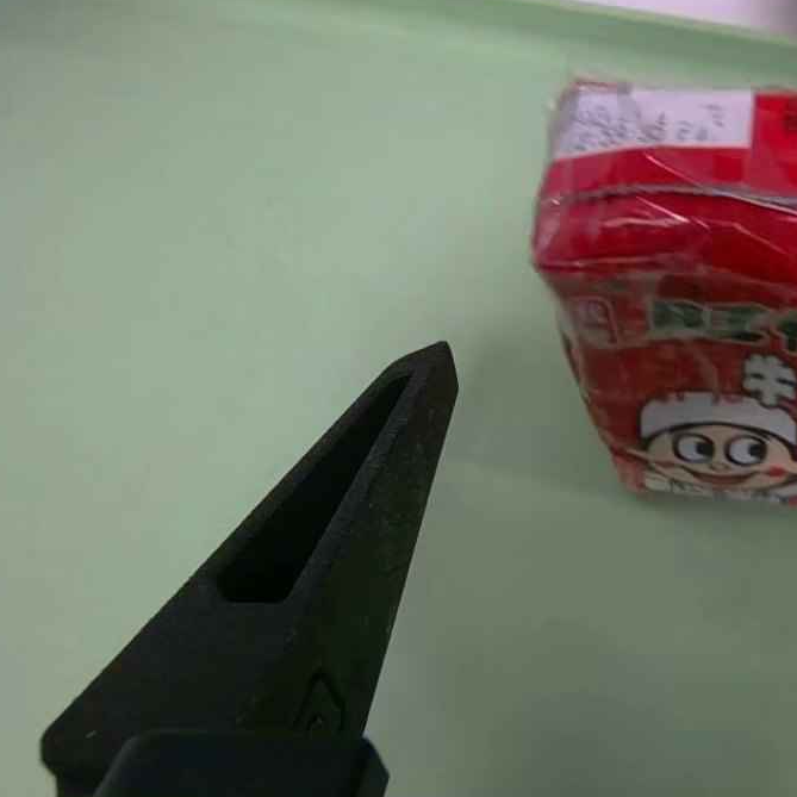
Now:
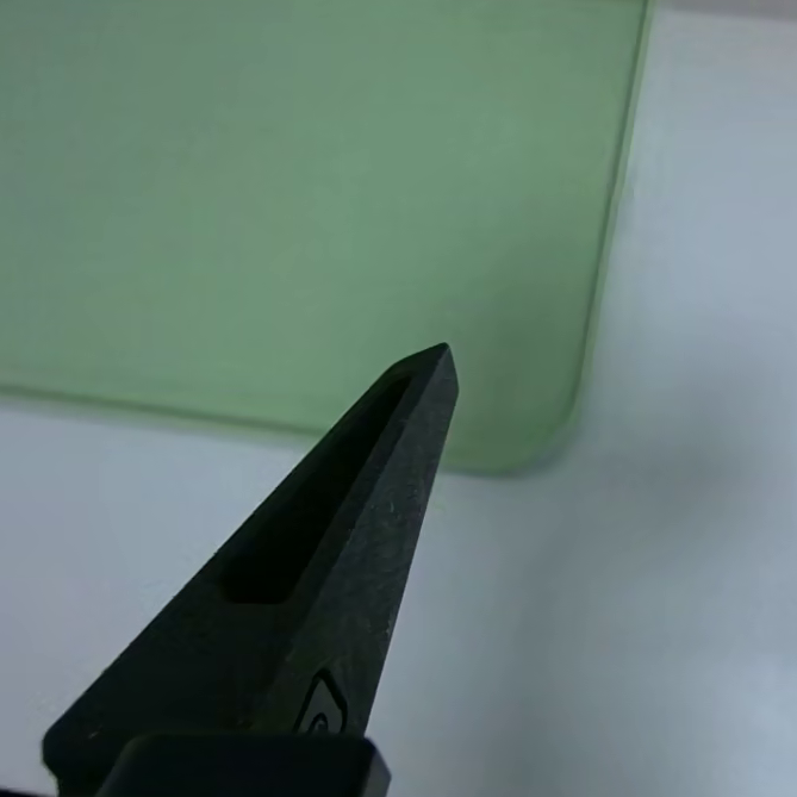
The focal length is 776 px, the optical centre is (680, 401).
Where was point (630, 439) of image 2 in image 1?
out of view
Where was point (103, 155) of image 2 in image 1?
[75, 434]
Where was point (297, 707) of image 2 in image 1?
on the gripper
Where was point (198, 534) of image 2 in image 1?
out of view
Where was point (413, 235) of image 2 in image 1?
[637, 714]
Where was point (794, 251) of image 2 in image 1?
out of view
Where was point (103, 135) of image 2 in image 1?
[85, 394]
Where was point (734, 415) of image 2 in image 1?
out of view
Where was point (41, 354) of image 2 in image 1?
out of view
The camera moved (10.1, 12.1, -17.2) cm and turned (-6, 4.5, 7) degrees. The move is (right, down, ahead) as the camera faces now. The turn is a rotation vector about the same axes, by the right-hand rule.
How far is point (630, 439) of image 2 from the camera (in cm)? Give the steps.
Match in image 1: out of view, so can't triangulate
Depth ≈ 31.1 cm
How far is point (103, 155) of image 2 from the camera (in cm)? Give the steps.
Match in image 1: (75, 434)
Lens distortion: too large to triangulate
Depth ≈ 35.1 cm
